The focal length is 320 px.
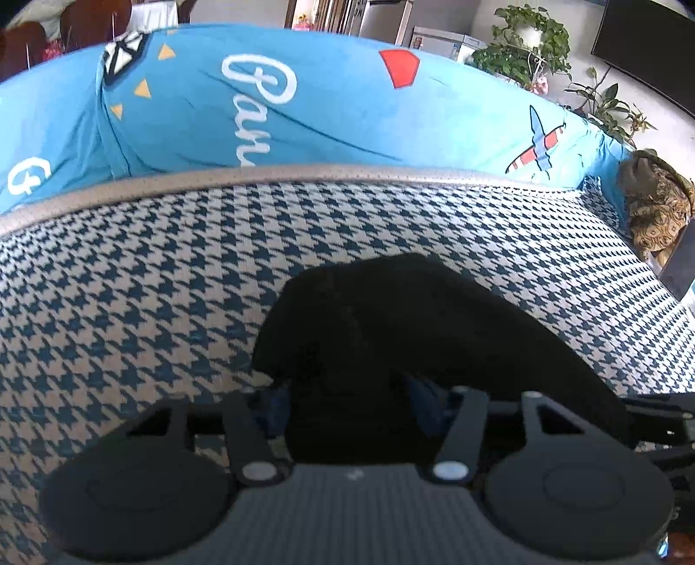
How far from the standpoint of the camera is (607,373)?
0.772 ft

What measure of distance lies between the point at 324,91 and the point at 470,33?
230.1 cm

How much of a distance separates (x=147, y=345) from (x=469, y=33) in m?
2.60

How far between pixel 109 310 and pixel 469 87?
0.50m

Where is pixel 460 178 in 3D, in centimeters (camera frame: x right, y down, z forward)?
(14.6, -16.8, 40.9)

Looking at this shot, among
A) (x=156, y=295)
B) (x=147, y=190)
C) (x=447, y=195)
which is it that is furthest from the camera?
(x=447, y=195)

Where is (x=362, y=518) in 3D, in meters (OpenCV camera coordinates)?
(0.001, 0.037, 0.046)

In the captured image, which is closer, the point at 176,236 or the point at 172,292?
the point at 172,292

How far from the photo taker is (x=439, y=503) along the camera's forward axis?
4.8cm

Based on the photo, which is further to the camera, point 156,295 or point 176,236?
point 176,236

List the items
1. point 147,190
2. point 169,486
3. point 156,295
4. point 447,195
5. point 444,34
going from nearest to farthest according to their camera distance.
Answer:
point 169,486 → point 156,295 → point 147,190 → point 447,195 → point 444,34

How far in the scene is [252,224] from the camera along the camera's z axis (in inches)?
10.40

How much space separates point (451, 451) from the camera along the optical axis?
65mm

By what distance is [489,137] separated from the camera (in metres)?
0.42

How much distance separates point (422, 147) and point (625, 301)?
13.82 inches

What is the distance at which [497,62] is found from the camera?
1171mm

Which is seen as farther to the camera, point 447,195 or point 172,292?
point 447,195

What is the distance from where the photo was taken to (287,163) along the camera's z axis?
0.34 metres

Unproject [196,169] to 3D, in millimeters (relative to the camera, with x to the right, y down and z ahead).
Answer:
(-170, -140, 298)

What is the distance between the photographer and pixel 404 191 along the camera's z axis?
1.189 ft

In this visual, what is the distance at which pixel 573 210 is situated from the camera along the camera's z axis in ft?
1.59

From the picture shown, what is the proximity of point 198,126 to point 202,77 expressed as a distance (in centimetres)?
5.6

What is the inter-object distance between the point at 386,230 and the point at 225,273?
0.15 metres
